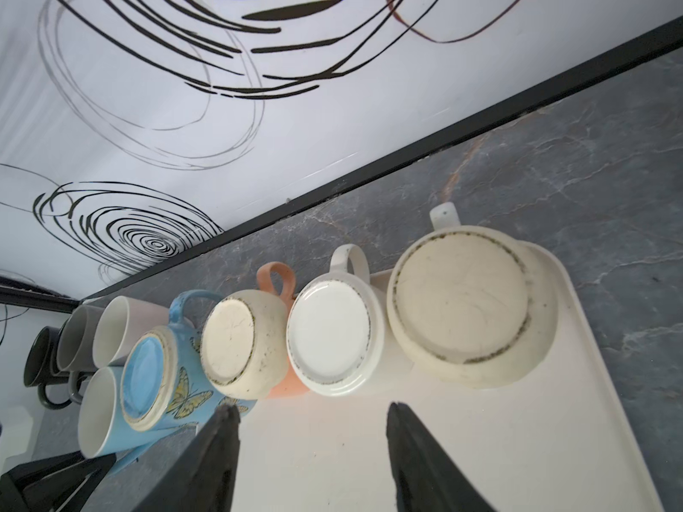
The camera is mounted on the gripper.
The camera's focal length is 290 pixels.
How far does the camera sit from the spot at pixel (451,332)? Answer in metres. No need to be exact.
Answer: Approx. 0.15 metres
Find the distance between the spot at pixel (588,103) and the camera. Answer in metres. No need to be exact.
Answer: Approx. 0.25 metres
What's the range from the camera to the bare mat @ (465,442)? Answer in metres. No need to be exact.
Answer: Approx. 0.21 metres
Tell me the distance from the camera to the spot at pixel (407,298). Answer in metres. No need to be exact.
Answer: Approx. 0.17 metres
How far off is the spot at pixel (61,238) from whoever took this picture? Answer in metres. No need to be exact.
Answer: Approx. 0.47 metres
